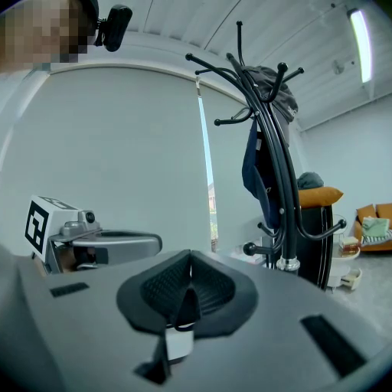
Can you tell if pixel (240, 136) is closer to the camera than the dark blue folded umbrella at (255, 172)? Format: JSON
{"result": false}
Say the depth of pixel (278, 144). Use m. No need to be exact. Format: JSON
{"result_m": 0.22}
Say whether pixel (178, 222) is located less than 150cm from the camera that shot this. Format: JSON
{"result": true}
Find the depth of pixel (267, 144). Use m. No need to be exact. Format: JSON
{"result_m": 0.22}
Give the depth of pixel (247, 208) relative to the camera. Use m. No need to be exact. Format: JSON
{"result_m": 1.02}
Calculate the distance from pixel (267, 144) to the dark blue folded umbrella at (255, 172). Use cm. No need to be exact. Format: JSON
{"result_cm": 7}
